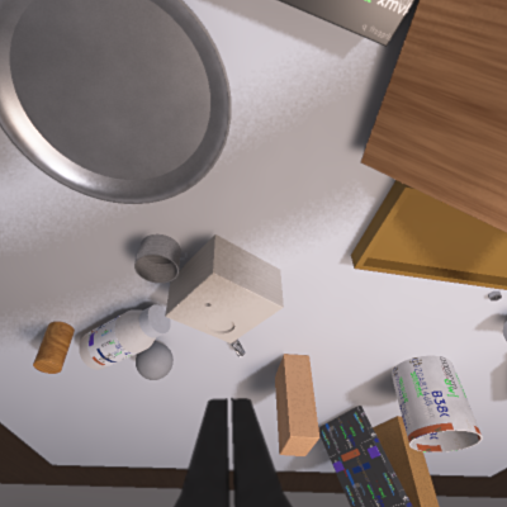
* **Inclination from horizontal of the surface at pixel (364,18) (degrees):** 0
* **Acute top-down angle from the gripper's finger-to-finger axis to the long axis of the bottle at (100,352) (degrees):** 38
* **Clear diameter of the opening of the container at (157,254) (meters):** 0.034
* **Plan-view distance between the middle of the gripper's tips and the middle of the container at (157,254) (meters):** 0.145
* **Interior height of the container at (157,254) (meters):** 0.021
